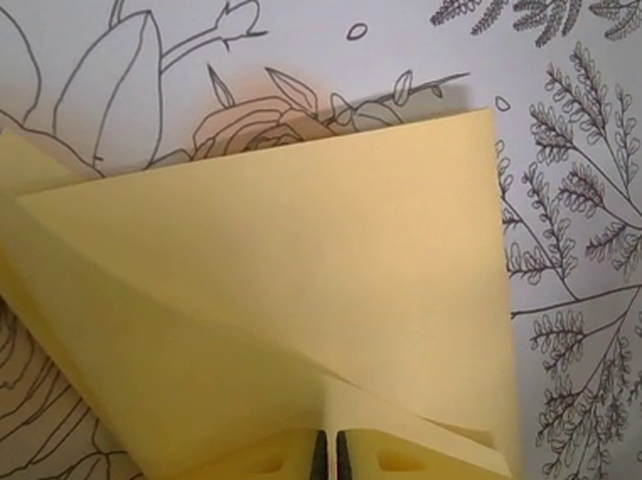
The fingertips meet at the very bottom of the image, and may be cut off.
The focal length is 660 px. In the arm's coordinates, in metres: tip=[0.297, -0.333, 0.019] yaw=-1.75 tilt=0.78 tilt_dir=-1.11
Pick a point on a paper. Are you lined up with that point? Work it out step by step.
Paper: pixel (233, 300)
Going straight down, the gripper lands at: (312, 449)
Gap right in the image ≈ -0.014 m
Gap up in the image ≈ 0.024 m
Image right, in the arm's axes = (cos(yaw), sin(yaw)) = (cos(-1.75), sin(-1.75)) = (-0.178, -0.984)
Image up, in the arm's axes = (-sin(yaw), cos(yaw)) = (0.984, -0.178)
Move = gap right · image right + gap up · image up = -0.014 · (-0.178, -0.984) + 0.024 · (0.984, -0.178) = (0.026, 0.010) m
Target = tip + move = (0.297, -0.333) + (0.026, 0.010) = (0.323, -0.323) m
Distance to move = √(0.026² + 0.010²) = 0.028 m
Lined up (within 0.02 m)? 0.028 ≥ 0.02, so no
